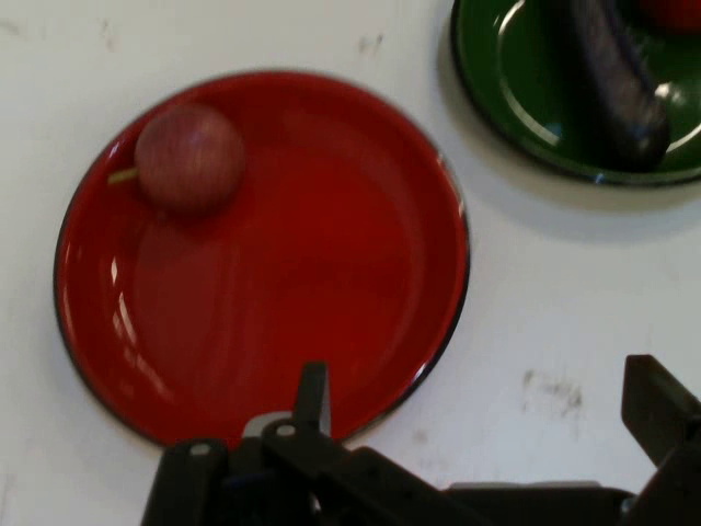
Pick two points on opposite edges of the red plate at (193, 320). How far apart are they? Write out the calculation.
True size ≈ 24.6 cm
Edges: (54, 272), (466, 243)
Apparent size = √((466 − 54)² + (272 − 243)²) = 413 px
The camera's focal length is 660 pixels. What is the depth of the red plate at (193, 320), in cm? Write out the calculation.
Depth = focal length × true size ÷ apparent size = 660 × 24.6 ÷ 413 = 39.3 cm
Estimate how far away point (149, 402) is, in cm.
38.8
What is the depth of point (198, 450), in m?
0.121
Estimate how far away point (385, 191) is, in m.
0.433
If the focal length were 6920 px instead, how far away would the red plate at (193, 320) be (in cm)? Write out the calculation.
Depth = focal length × true size ÷ apparent size = 6920 × 24.6 ÷ 413 = 412.2 cm
